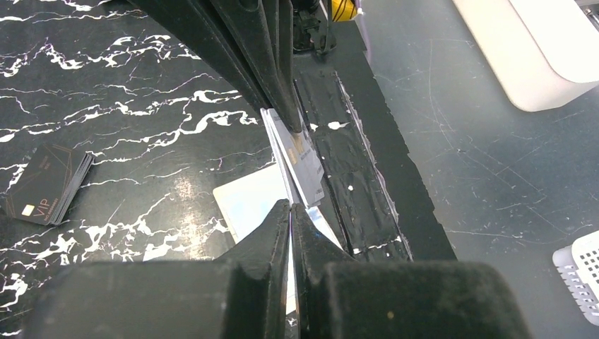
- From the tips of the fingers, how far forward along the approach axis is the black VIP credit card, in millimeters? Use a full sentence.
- For the fingertips to be even with the black VIP credit card, the arm must advance 106 millimetres.
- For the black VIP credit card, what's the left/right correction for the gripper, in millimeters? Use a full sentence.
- Relative to the jaws, the side-to-side position of the black VIP credit card is 273 millimetres left.
